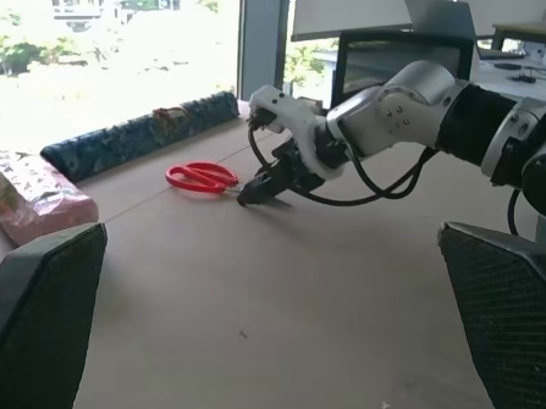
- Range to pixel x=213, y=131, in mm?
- approx. 764 mm
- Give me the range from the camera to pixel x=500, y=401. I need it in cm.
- approx. 8.0 cm
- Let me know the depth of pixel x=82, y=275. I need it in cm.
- approx. 8.3 cm
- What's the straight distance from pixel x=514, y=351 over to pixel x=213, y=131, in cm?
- approx. 71.3 cm
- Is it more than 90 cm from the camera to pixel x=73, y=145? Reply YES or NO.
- NO
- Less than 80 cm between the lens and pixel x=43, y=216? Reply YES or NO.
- YES
